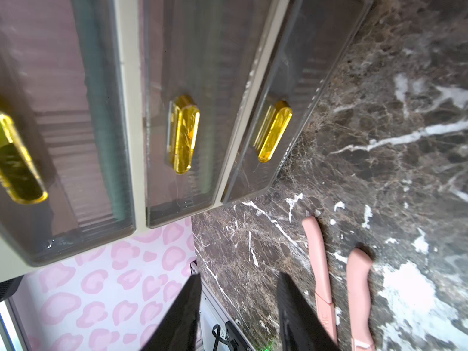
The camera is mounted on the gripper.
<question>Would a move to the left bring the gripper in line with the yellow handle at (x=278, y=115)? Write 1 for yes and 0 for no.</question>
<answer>0</answer>
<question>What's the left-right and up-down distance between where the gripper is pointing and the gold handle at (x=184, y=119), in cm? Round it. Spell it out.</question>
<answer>Left by three centimetres, then up by six centimetres.</answer>
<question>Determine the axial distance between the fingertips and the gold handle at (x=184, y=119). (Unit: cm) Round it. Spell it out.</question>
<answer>Five centimetres.</answer>
